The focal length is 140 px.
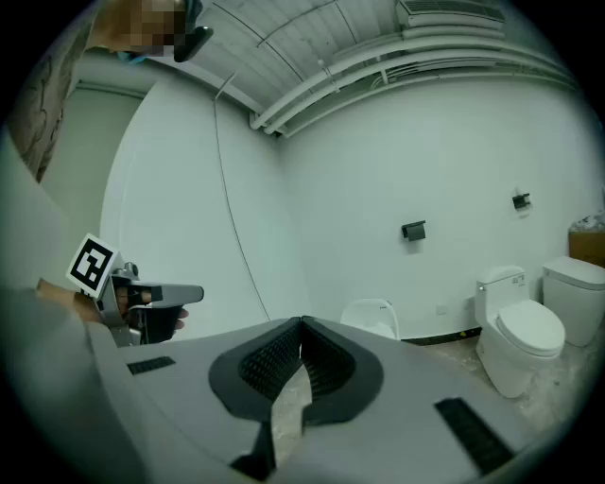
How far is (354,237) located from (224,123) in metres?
1.67

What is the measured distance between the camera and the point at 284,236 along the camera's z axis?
4.664 ft

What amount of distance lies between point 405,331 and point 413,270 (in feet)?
1.89

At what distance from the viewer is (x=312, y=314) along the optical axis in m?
1.52

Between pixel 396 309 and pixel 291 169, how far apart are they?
1868 mm

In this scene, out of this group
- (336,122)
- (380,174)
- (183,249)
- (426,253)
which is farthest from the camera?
(336,122)

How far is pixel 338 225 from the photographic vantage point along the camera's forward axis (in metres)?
1.35

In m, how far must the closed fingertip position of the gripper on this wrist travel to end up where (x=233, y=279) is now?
0.93

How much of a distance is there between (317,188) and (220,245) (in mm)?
1090

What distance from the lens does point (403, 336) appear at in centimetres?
102.6

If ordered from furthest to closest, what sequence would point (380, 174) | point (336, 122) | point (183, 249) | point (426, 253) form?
point (336, 122), point (380, 174), point (426, 253), point (183, 249)

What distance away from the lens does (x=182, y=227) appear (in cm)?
68.9

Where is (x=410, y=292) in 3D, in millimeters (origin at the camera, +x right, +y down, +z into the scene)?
(922, 414, 1014)

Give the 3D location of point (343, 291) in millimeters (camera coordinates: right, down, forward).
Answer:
(407, 472, 1347)

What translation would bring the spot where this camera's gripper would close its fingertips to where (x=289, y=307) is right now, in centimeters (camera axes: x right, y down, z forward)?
(-11.3, 54.1, 115.7)

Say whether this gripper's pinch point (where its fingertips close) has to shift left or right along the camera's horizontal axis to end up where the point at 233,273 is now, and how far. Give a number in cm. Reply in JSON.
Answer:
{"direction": "left", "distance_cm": 46.5}

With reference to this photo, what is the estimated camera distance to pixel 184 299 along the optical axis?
0.16 meters

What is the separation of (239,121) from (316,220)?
4.563 feet

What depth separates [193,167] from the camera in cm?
77.7

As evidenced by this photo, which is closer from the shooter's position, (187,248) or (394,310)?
(187,248)

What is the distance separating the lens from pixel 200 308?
2.213ft

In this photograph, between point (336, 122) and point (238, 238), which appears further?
point (336, 122)

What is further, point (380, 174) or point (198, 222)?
point (380, 174)

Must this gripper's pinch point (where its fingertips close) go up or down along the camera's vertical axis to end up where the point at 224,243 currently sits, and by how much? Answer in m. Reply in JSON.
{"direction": "up", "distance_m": 0.057}

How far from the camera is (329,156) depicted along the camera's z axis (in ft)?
4.46

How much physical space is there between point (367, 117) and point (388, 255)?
4.583 ft

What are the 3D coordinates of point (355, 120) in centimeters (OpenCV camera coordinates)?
(55.9, -129.6, 116.9)
